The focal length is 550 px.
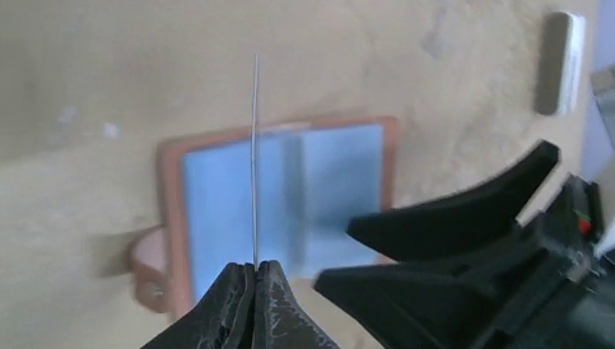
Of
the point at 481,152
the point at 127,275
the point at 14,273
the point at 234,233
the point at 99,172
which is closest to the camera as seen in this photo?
the point at 14,273

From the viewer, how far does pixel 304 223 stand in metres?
0.338

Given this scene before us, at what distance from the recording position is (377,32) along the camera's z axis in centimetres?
37.6

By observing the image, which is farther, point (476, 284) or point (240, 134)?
point (240, 134)

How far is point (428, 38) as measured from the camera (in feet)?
1.378

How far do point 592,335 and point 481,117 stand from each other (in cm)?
29.7

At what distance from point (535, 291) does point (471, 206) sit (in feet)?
0.272

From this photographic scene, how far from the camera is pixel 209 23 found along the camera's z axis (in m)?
0.278

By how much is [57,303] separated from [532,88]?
1.640 feet

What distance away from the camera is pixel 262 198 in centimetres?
31.3

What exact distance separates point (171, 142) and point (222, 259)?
2.85 inches

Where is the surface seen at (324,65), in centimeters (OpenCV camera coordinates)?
(1.0, -6.8, 34.3)

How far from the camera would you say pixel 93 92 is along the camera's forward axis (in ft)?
0.787

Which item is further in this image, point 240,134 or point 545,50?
point 545,50

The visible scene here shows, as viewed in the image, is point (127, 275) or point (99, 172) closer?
point (99, 172)

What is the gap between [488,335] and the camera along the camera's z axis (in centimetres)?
23.6

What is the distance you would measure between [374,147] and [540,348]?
147 millimetres

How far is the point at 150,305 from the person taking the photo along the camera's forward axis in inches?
10.97

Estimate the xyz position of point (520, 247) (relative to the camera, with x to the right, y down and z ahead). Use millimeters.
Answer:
(85, 29, 222)

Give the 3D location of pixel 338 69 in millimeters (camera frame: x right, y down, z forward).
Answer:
(19, -67, 353)

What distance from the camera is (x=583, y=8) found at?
63.3 cm

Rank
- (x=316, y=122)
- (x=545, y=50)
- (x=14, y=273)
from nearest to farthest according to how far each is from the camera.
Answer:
(x=14, y=273) → (x=316, y=122) → (x=545, y=50)

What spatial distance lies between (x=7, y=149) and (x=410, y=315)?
0.191 metres
